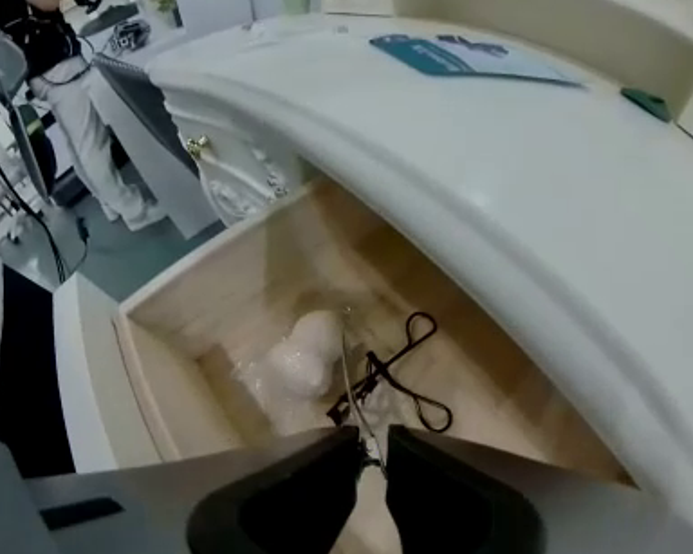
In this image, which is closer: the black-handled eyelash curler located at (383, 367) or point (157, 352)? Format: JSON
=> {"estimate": "point (157, 352)"}
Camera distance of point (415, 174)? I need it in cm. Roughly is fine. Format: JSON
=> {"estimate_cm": 8}
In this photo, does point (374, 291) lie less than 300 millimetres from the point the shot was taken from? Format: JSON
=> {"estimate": true}
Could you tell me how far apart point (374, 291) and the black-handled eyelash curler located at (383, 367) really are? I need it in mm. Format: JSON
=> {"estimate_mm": 57}
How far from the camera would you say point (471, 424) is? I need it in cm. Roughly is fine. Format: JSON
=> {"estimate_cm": 15}
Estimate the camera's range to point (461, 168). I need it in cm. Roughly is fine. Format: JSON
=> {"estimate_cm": 8}
